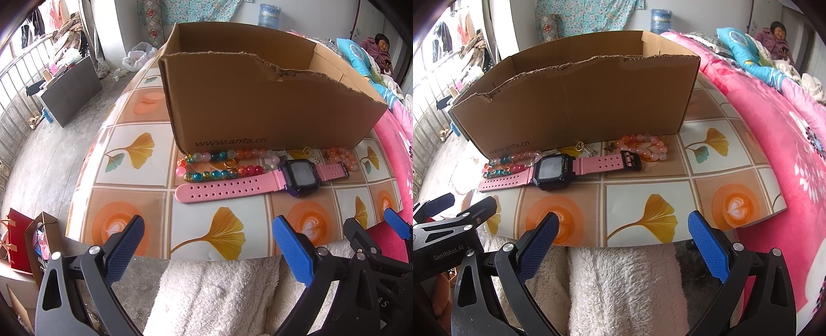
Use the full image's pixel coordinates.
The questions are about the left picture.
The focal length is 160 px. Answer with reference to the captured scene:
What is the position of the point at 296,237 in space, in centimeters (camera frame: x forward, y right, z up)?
(7.9, 5.4, -3.8)

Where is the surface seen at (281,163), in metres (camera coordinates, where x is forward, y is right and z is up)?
(0.176, 0.089, 0.013)

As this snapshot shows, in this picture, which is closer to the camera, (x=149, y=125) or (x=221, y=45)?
(x=149, y=125)

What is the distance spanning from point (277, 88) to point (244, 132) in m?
0.06

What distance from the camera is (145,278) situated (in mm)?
486

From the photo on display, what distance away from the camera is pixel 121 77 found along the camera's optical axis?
1185 millimetres

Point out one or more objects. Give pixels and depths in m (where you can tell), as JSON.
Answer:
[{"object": "multicoloured bead bracelet", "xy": [222, 163]}, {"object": "worktop", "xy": [124, 159], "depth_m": 0.178}, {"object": "pink watch", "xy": [299, 176], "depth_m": 0.153}, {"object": "open cardboard box", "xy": [258, 108], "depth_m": 0.125}]

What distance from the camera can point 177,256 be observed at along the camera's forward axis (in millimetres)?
131

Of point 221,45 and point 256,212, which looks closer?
point 256,212

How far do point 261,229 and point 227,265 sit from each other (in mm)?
53

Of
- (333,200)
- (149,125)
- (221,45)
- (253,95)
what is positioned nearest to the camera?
(253,95)

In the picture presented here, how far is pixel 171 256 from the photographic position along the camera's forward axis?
13.1 centimetres

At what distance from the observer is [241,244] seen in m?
0.14

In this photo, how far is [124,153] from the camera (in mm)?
183

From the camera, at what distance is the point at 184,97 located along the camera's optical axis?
0.11 metres

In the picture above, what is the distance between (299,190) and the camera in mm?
146

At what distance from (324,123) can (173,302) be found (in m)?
0.28

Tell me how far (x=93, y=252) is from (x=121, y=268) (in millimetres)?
19
